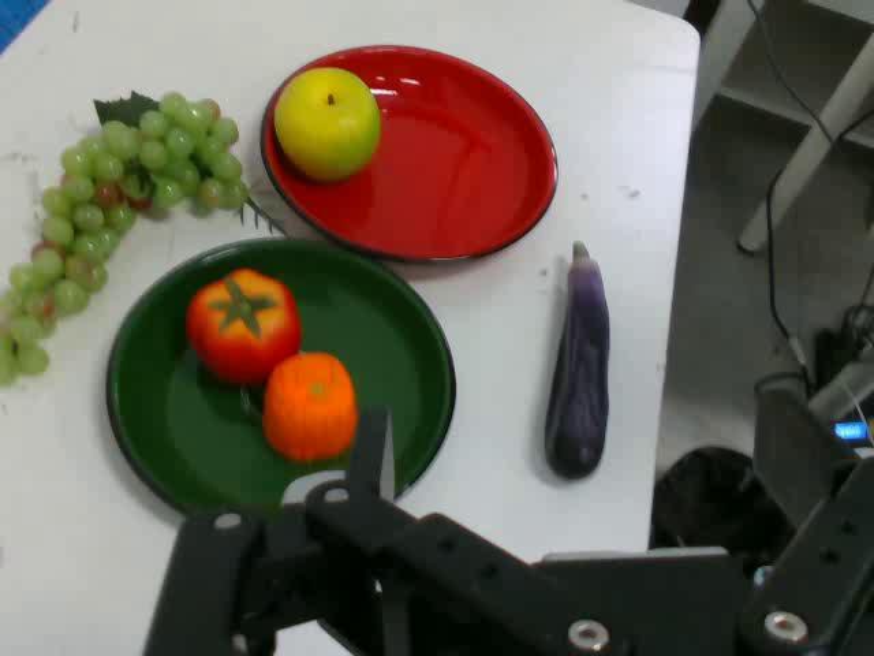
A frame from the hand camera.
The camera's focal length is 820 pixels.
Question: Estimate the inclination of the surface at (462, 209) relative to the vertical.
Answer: 85°

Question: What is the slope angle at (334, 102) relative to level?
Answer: 13°

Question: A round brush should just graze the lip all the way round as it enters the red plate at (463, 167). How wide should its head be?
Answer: 22.8 centimetres

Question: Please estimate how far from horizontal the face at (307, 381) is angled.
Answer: 4°

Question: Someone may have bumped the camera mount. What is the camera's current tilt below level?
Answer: 55°

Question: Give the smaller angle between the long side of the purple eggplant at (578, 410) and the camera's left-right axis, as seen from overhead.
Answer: 79°

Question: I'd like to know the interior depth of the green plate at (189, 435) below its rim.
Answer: 3.0 centimetres

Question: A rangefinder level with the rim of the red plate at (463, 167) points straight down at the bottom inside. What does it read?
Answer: 3.4 centimetres

